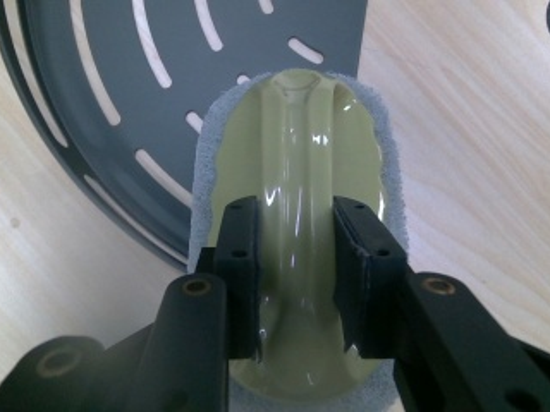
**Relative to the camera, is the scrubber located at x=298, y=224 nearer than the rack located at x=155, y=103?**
Yes.

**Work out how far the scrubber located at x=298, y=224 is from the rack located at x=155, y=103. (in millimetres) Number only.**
177

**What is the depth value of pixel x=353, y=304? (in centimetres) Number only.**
8.4

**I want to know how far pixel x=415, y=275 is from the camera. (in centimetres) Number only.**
7.6

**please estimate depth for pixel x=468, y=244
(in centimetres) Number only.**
24.4

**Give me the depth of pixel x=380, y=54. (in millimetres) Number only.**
242

